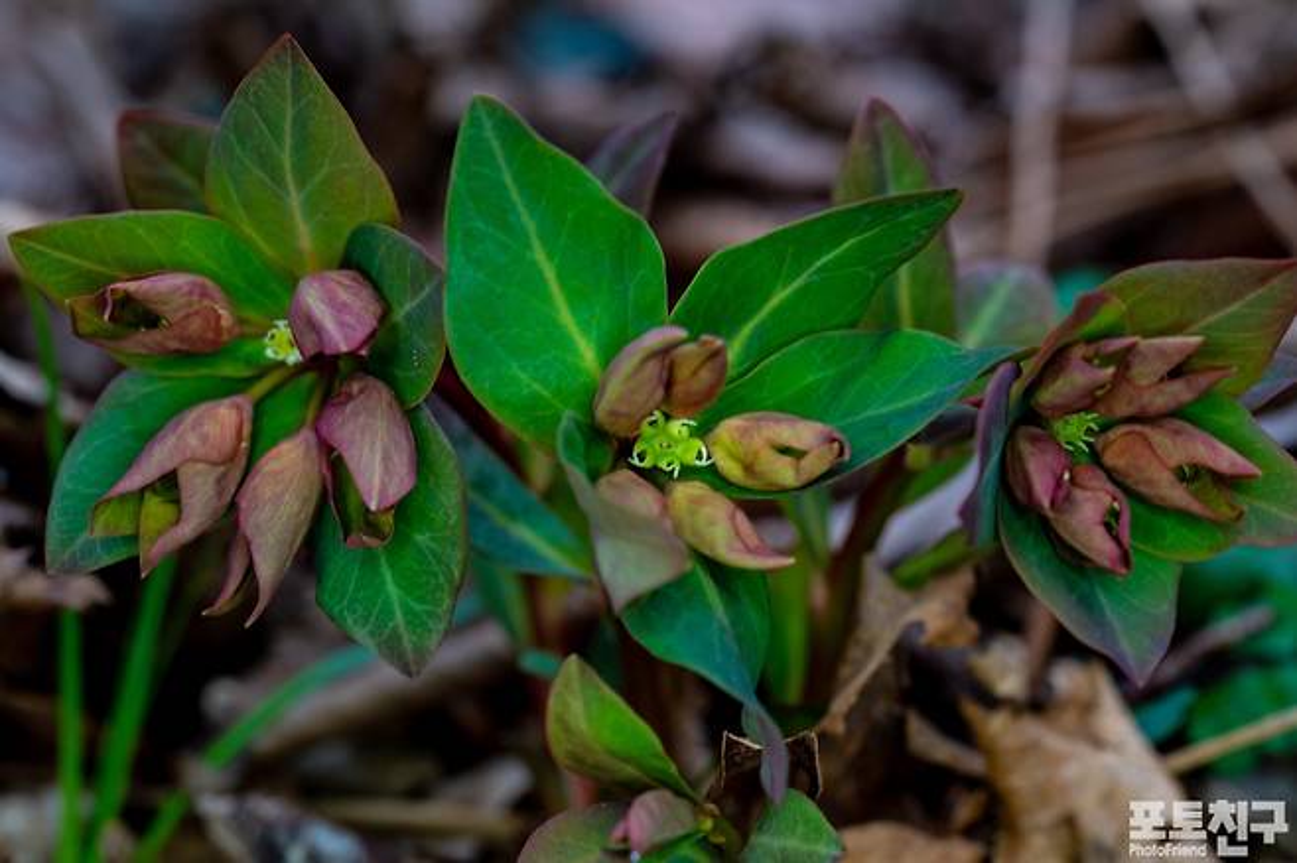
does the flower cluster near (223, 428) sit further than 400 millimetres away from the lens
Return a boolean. False
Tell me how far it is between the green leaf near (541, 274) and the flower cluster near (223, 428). 2.7 centimetres.
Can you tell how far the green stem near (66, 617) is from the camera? 22.3 centimetres.
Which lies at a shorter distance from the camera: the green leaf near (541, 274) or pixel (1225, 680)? The green leaf near (541, 274).
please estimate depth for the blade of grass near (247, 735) 22.9 centimetres.
